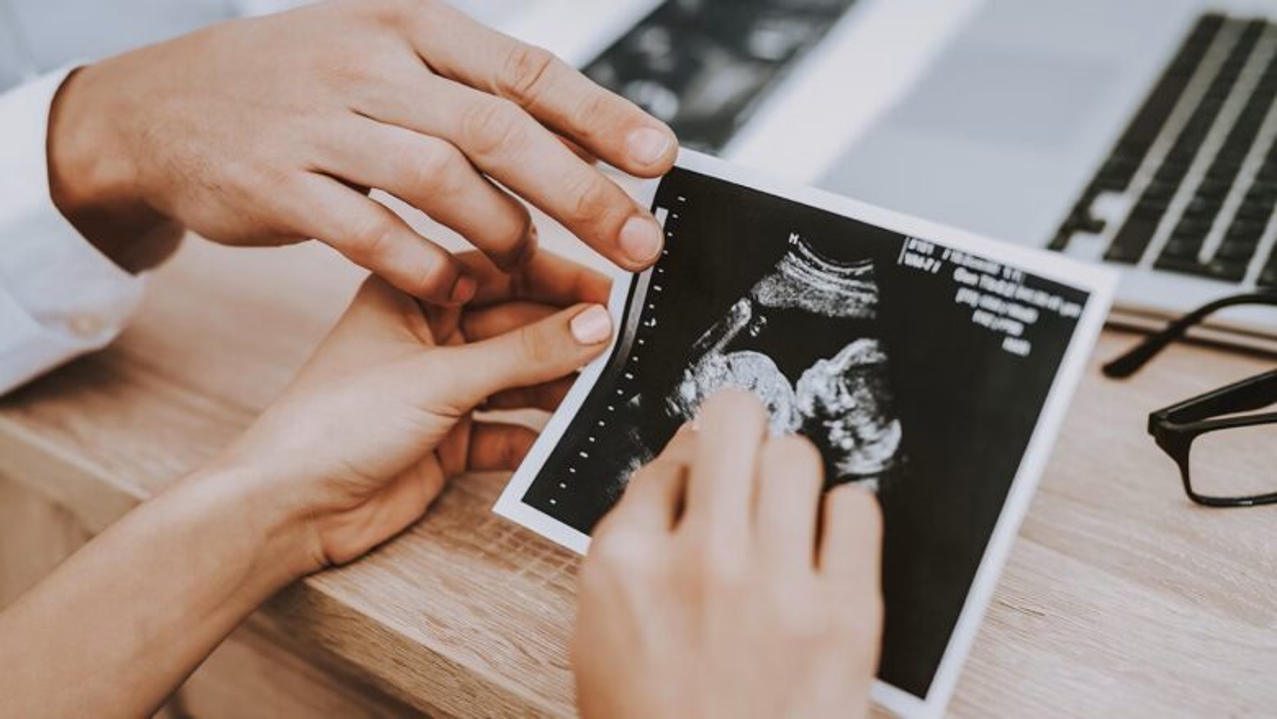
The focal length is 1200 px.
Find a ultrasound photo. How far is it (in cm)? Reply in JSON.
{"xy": [832, 379], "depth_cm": 30.3}
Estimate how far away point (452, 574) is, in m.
0.320
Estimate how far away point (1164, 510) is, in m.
0.325
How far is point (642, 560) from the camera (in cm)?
24.9
